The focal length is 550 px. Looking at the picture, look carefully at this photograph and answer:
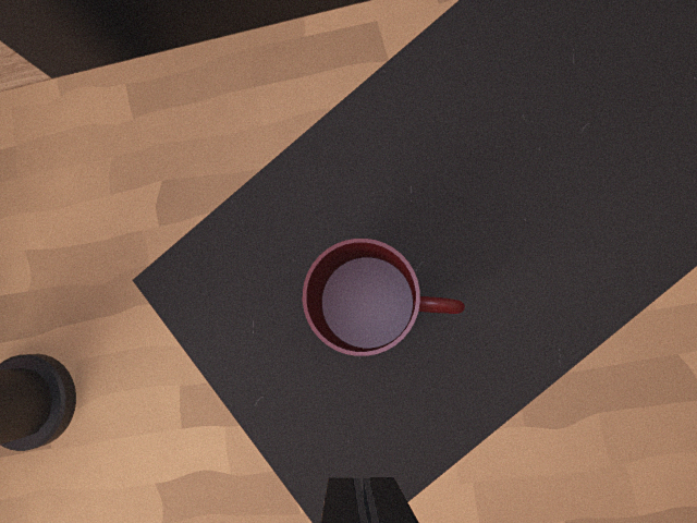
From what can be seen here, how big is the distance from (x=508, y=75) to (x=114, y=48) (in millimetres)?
676

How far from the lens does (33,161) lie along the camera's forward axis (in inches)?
21.69

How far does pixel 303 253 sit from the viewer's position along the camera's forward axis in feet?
1.685

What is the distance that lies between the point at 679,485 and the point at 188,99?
1.829 feet

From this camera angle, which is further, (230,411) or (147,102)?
(147,102)

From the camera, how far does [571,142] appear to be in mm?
505

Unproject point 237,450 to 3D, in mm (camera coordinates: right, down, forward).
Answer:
(-102, 174, 496)

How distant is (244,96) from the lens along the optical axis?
0.539m

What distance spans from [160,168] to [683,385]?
50.9cm

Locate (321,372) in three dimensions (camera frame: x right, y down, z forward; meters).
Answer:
(-0.025, 0.101, 0.498)

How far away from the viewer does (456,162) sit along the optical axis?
51.1 centimetres

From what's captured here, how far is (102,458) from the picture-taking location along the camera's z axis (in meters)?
0.506

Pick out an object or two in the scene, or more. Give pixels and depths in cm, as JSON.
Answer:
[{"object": "mug", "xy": [365, 298], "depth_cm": 49.9}]

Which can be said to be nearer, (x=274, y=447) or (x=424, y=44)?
(x=274, y=447)

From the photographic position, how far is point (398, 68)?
52.8 cm

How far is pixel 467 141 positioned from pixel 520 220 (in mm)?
87

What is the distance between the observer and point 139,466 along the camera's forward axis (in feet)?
1.648
